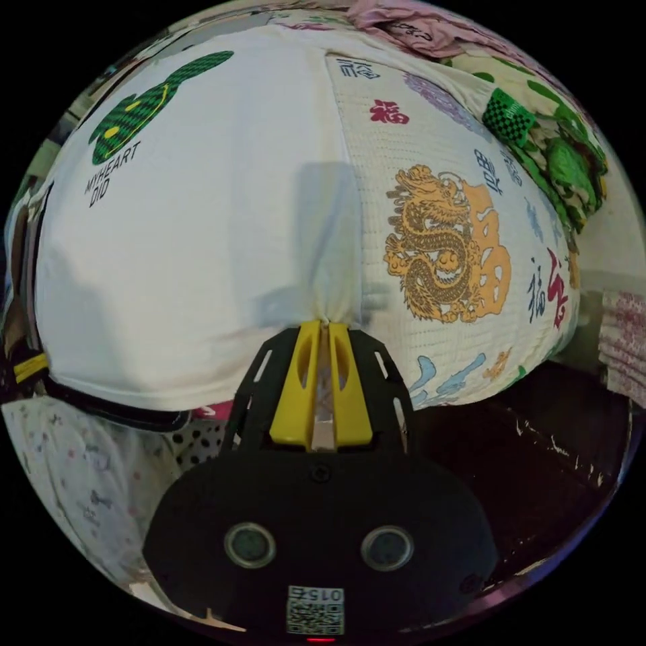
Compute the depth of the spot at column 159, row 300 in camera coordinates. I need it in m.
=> about 0.159m
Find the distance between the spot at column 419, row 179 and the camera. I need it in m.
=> about 0.192m
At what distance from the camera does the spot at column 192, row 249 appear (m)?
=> about 0.158m
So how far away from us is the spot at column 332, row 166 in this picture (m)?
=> about 0.174m
